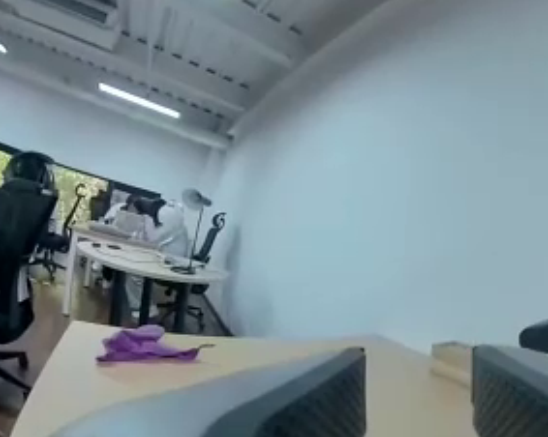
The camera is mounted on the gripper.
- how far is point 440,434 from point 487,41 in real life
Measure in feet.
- about 4.2 feet
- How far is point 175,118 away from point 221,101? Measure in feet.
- about 3.8 feet
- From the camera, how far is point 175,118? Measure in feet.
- about 15.5 feet
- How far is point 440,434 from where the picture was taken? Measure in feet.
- about 1.3 feet
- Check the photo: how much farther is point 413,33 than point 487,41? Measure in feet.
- about 1.4 feet
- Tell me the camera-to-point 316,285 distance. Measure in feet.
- about 5.2 feet
